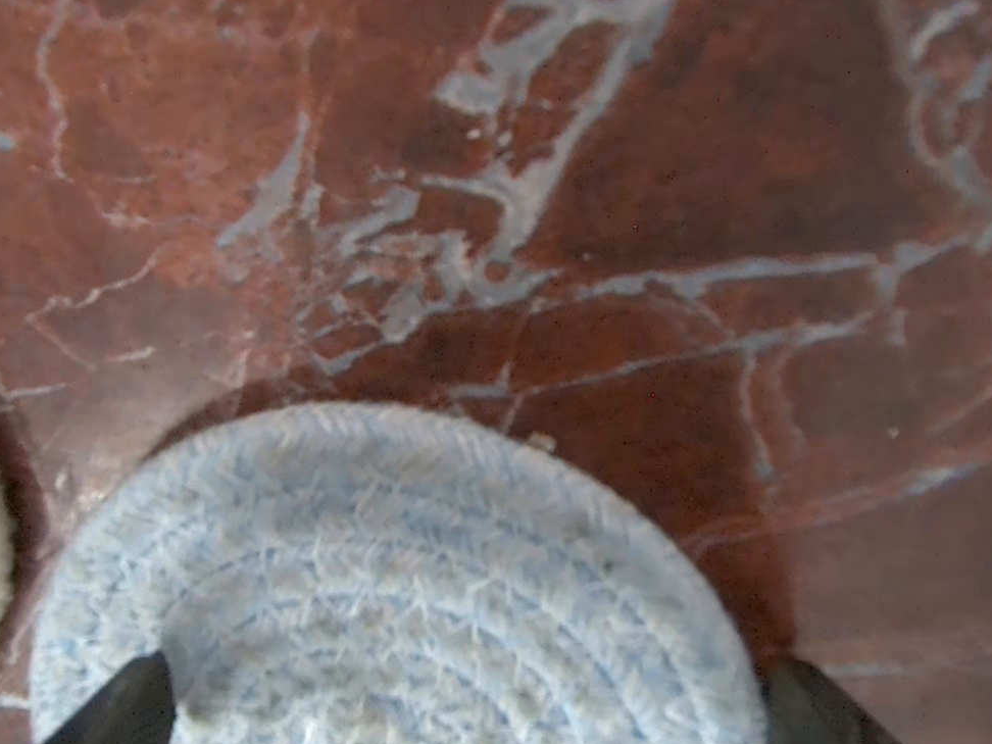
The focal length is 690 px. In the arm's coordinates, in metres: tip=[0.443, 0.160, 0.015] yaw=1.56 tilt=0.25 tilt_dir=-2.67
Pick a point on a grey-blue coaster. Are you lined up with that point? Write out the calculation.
Grey-blue coaster: pixel (404, 636)
Spot straight below the gripper: (464, 690)
Gap right in the image ≈ -0.008 m
Gap up in the image ≈ 0.008 m
Image right, in the arm's axes = (cos(yaw), sin(yaw)) = (cos(1.56), sin(1.56)) = (0.011, 1.000)
Image up, in the arm's axes = (-sin(yaw), cos(yaw)) = (-1.000, 0.011)
Move = gap right · image right + gap up · image up = -0.008 · (0.011, 1.000) + 0.008 · (-1.000, 0.011) = (-0.008, -0.008) m
Target = tip + move = (0.443, 0.160) + (-0.008, -0.008) = (0.435, 0.152) m
Distance to move = √((-0.008)² + (-0.008)²) = 0.011 m
Lined up (within 0.02 m)? 0.011 < 0.02, so yes
